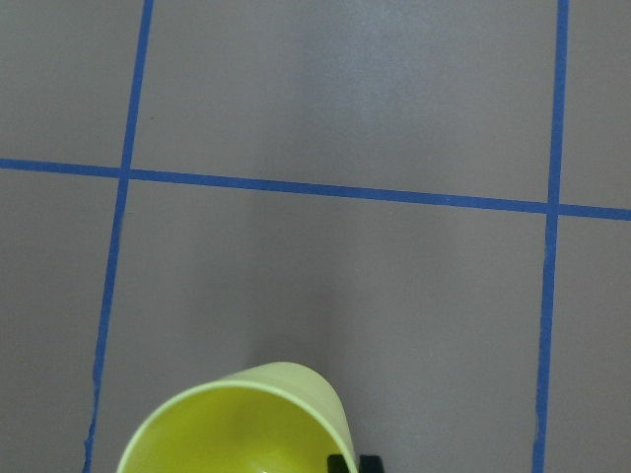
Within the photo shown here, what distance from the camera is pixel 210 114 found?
1.460 ft

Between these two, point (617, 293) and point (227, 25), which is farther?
point (227, 25)

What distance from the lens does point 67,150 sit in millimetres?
453

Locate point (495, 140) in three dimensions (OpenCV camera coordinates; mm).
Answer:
(167, -88, 423)

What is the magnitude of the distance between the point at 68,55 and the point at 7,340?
0.952ft

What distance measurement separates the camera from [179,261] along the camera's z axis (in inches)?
17.14

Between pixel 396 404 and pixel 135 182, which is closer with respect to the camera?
pixel 396 404

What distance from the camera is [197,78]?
0.45 metres

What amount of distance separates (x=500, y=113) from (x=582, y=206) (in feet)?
0.37

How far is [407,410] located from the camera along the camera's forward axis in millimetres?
410

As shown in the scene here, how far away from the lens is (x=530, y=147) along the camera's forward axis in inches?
16.55

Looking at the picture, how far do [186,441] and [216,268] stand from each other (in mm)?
279

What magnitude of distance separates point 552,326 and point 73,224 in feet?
1.51

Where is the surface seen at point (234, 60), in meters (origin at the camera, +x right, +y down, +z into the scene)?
(-0.080, -0.172, 0.448)

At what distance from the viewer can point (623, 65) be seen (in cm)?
42.0

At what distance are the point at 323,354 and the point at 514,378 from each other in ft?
0.56

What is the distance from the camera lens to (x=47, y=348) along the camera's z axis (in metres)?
0.44

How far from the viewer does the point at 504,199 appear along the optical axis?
41.8 cm

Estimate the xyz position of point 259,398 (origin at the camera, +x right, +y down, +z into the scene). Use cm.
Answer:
(-2.5, 7.4, 20.4)

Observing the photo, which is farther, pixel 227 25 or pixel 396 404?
pixel 227 25

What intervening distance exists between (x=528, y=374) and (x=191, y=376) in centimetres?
30.7
